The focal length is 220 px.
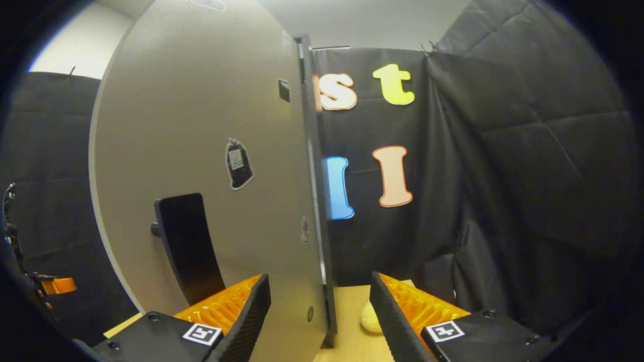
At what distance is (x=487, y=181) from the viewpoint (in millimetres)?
656

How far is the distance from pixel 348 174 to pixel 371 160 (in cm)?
13.2

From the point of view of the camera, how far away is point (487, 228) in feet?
2.273

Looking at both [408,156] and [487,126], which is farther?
[408,156]

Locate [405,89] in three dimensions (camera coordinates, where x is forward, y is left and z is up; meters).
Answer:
(0.967, -0.434, 0.541)

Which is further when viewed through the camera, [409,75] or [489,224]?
[409,75]

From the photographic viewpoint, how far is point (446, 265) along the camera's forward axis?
865 mm

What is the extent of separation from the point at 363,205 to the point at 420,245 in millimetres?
400

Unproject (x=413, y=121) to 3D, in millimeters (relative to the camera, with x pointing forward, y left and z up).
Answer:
(968, -452, 340)

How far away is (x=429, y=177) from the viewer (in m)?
0.955

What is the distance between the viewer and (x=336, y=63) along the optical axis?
949 millimetres

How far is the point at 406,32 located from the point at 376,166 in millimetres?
1010

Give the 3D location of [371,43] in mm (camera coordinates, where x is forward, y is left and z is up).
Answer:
(1013, -296, 928)

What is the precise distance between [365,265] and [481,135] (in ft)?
2.732

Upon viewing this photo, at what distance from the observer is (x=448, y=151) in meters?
0.902

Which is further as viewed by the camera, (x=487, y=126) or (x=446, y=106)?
(x=446, y=106)

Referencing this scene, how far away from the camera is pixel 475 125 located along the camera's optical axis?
66.3 centimetres

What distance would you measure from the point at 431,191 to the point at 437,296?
2.108 feet

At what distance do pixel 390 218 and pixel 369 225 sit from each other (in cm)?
11.0

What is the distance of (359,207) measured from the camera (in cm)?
94.4

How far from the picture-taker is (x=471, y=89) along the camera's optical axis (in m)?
0.626
